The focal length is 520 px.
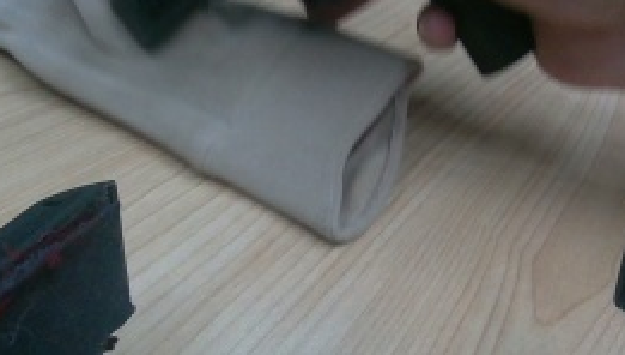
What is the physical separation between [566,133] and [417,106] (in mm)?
64

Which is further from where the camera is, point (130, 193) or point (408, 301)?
point (130, 193)

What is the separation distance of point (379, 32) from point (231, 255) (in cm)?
17.4

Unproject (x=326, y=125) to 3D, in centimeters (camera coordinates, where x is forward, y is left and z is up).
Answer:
(17.6, -0.5, 1.7)

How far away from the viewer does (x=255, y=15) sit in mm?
199

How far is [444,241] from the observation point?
16.9 cm

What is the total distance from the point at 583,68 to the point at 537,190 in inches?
1.99

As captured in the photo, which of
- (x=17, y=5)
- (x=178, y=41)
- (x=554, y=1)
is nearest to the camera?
(x=554, y=1)

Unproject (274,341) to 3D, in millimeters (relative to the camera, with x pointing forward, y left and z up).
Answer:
(139, 10, -44)

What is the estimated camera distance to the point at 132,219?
0.172m

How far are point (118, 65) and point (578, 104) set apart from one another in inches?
7.96

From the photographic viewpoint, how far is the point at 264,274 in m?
0.157

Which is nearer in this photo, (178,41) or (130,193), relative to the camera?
(130,193)

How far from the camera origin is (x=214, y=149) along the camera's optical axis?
185 millimetres

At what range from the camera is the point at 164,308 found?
0.480 ft

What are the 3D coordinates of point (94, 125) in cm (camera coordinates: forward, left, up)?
(21.2, 8.8, 2.1)

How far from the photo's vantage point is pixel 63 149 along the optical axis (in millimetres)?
199

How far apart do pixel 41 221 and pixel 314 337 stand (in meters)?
0.085

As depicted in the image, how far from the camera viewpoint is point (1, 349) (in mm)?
62

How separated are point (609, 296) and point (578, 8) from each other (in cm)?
8.5

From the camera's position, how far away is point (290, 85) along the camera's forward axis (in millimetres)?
185

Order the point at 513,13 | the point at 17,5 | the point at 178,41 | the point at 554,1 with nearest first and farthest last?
the point at 554,1, the point at 513,13, the point at 178,41, the point at 17,5

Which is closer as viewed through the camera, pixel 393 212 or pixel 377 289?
pixel 377 289
